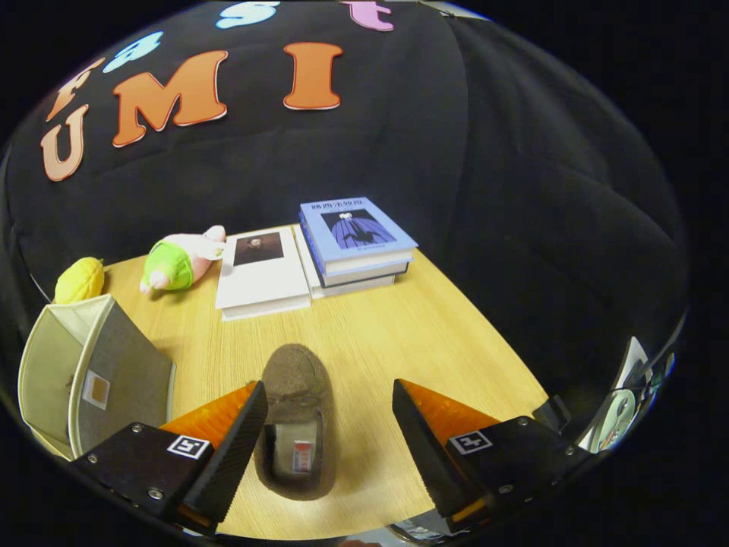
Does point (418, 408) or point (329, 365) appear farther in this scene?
point (329, 365)

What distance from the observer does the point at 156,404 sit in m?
0.188

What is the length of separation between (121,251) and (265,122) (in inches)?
26.03

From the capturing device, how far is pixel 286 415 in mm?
194

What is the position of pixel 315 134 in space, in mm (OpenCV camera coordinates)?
(-122, -459, 597)

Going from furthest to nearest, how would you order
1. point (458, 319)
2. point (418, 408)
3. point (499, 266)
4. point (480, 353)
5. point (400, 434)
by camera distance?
point (499, 266), point (458, 319), point (480, 353), point (400, 434), point (418, 408)

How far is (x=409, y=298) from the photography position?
452 mm

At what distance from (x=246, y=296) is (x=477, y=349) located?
393 mm

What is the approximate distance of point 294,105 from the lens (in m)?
0.517

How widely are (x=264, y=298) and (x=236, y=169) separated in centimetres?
47.1

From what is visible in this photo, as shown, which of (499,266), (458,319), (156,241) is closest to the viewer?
(458,319)

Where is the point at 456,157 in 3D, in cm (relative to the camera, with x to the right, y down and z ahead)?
(34.2, -47.2, 76.1)

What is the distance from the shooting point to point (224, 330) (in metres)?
0.345

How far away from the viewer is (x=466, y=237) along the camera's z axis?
2.857ft

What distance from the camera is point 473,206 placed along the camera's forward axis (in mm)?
805

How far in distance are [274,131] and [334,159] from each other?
0.662ft

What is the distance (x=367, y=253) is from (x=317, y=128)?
1.636 feet

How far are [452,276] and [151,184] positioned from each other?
111.9 cm

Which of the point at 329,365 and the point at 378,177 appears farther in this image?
the point at 378,177

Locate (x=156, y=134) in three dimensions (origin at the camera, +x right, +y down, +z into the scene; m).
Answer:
(-0.536, -0.454, 0.387)

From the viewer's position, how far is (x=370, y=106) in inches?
23.28

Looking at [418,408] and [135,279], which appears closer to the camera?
[418,408]

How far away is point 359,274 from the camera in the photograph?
41.9 centimetres
